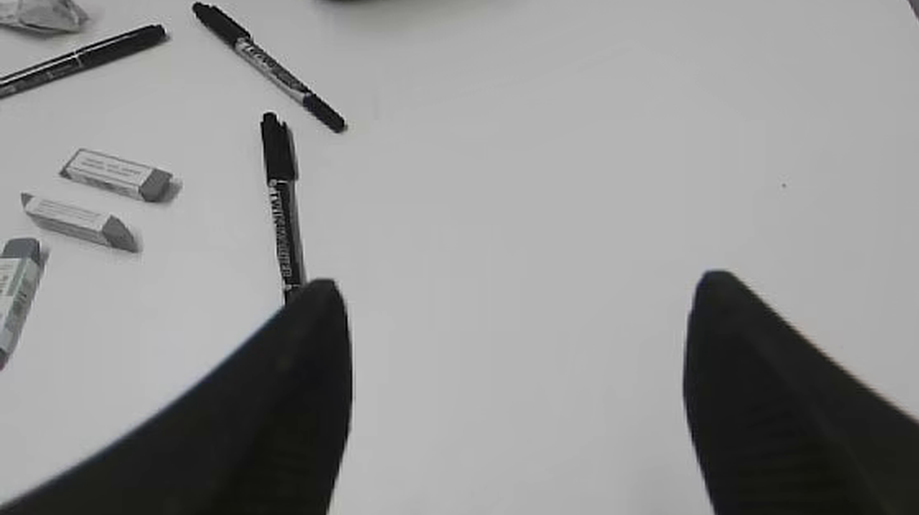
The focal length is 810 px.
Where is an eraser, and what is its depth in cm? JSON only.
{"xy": [96, 170], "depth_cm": 42.3}
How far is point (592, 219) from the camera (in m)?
0.410
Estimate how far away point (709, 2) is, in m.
0.506
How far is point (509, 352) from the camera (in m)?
0.368
